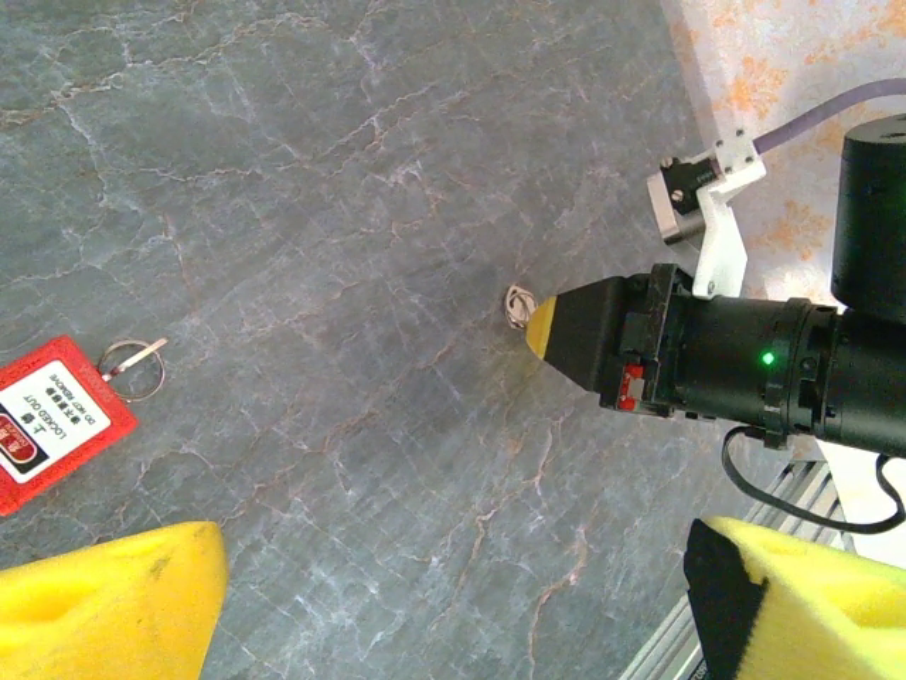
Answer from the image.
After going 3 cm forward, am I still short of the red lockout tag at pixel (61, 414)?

Yes

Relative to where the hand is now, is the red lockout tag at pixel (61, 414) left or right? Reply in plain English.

To reach the red lockout tag at pixel (61, 414), the hand has to go left.

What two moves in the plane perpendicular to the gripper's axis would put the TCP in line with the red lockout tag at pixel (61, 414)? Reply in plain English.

To line the gripper up with the red lockout tag at pixel (61, 414) in its own frame, it should move 12.6 cm left and 2.6 cm down.

